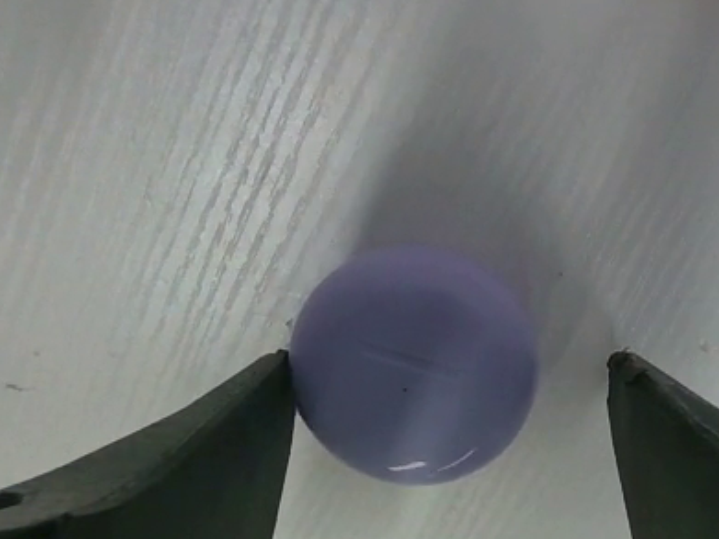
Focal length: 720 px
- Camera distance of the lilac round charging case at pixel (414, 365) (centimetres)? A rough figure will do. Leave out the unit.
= 13
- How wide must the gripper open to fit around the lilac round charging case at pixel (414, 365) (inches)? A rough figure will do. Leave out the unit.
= 2
